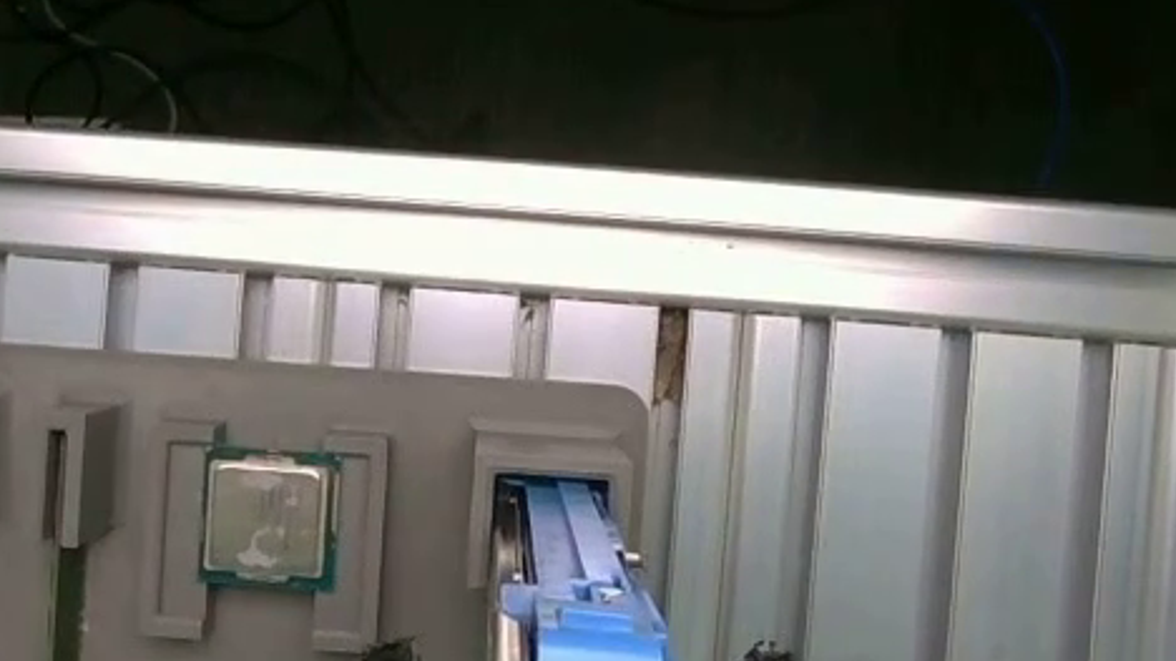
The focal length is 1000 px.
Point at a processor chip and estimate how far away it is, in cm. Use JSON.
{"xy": [270, 501], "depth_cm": 26.5}
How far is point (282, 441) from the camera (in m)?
0.274
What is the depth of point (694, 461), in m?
0.282
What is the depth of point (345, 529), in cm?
26.8
